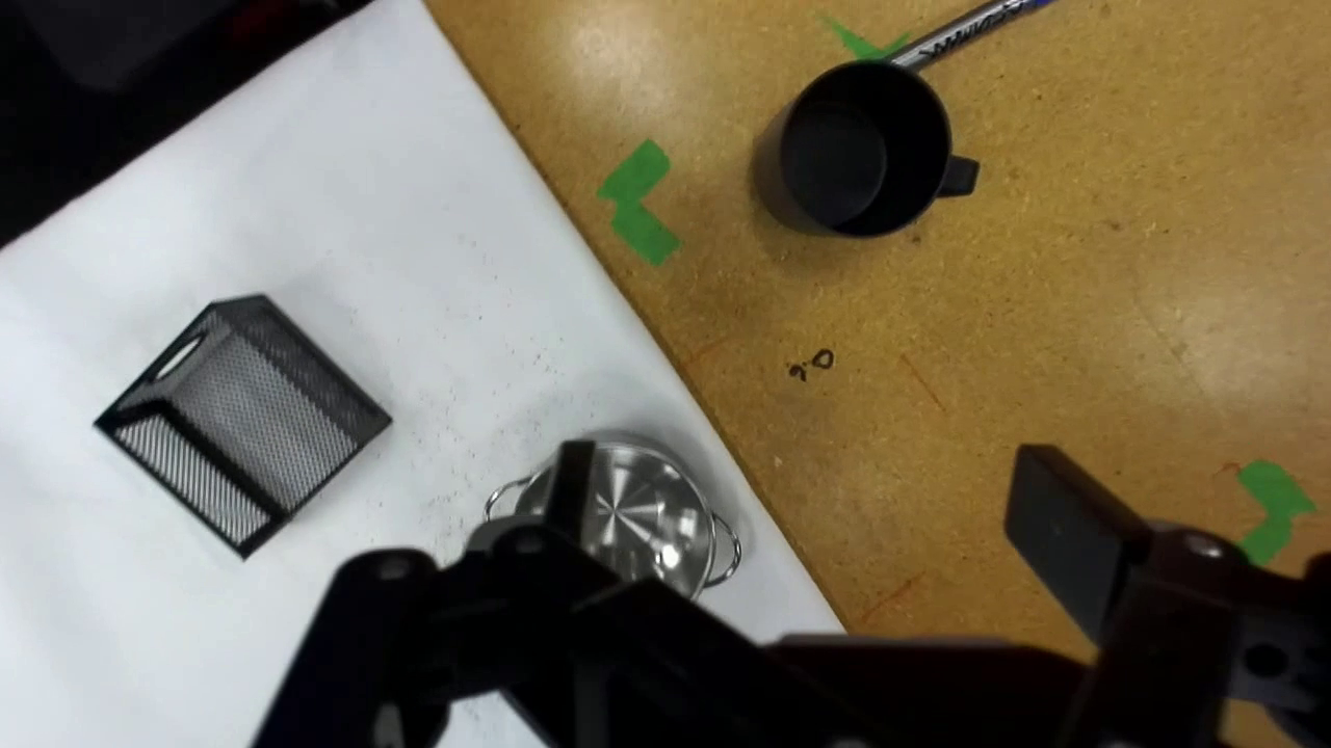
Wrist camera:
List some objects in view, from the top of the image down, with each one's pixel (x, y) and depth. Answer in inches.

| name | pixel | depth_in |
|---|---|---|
| black mug | [864, 150] | 17.5 |
| green tape | [638, 174] | 18.6 |
| black mesh basket | [242, 418] | 19.2 |
| green tape | [1282, 499] | 20.7 |
| silver metal pot | [652, 519] | 18.9 |

